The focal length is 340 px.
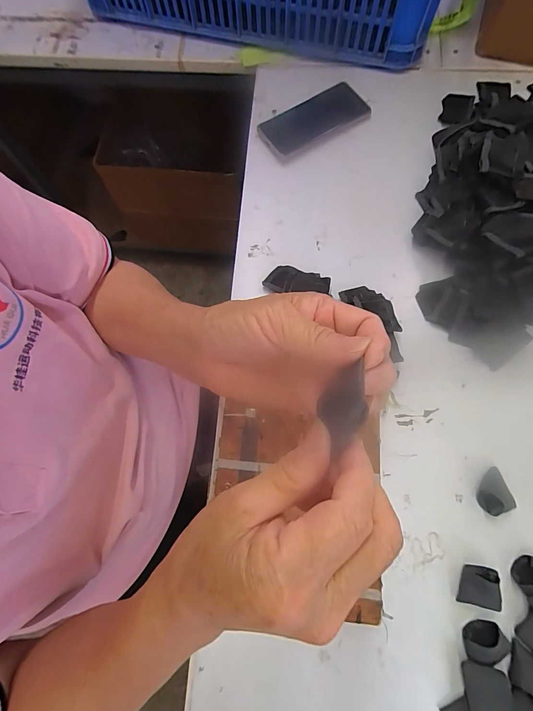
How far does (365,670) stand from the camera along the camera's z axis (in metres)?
0.33

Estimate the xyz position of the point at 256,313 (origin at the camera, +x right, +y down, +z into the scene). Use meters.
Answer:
(-0.005, -0.022, 0.175)

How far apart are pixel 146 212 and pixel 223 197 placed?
0.851ft

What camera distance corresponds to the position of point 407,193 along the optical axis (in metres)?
0.48

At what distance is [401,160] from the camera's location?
0.50m

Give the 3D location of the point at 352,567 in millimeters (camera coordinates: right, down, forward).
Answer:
(33, 81, 130)

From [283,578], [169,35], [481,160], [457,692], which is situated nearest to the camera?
[283,578]

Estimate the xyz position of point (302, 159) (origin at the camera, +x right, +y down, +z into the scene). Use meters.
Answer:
(0.053, -0.293, 0.501)

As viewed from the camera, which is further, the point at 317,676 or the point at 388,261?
the point at 388,261

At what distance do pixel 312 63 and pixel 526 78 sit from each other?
338 mm

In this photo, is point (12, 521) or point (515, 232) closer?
point (12, 521)

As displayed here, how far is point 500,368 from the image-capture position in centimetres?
40.5

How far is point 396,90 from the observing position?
539 millimetres

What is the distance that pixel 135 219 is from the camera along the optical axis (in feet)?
3.39

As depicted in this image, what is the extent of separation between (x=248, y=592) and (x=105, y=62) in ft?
2.69

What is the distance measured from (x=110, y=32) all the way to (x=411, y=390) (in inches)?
31.72

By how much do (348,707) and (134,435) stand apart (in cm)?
32.6

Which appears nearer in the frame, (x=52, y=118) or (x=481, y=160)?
(x=481, y=160)

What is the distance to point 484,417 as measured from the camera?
0.39 m

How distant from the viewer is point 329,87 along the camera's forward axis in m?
0.53

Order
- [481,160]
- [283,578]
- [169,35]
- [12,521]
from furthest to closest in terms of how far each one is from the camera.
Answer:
[169,35], [481,160], [12,521], [283,578]

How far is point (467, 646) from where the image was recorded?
32.2 centimetres

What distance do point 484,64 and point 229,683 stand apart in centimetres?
92.7
